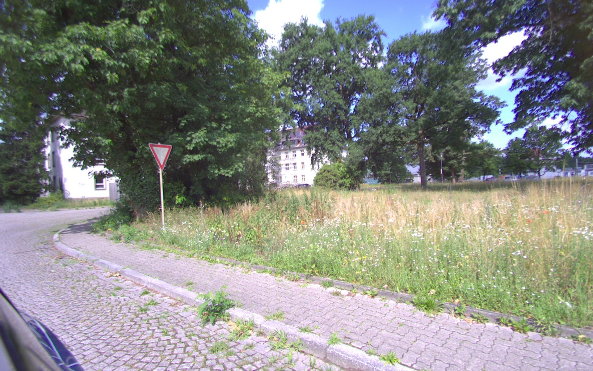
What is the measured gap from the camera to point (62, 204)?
36.4 metres

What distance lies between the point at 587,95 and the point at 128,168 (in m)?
23.5

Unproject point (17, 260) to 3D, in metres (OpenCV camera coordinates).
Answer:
(-6.57, 1.77, 7.38)

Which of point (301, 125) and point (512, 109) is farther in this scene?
point (301, 125)

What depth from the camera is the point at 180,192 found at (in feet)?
41.8

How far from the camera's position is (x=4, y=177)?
3646 centimetres

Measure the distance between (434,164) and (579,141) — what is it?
46.7 metres

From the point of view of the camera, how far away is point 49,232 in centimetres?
1366

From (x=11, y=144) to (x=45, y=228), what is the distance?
105 feet

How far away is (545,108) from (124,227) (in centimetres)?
2554

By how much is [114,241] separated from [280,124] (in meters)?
8.64

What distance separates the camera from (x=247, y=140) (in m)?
12.3

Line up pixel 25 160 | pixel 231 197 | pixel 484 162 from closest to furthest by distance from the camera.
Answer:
pixel 231 197
pixel 25 160
pixel 484 162

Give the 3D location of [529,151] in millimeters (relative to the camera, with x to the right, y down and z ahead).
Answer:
(51214, -6781, 66444)

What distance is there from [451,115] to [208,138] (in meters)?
28.1

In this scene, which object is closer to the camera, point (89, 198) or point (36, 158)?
point (36, 158)

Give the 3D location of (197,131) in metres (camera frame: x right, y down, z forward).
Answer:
(-3.54, -1.92, 11.58)

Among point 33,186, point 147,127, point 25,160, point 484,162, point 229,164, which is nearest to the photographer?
point 147,127

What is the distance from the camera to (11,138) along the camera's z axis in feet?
123

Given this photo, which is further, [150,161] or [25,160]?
[25,160]

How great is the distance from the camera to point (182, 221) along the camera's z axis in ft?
30.1

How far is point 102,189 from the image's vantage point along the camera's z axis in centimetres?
4467

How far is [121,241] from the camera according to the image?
30.4 feet
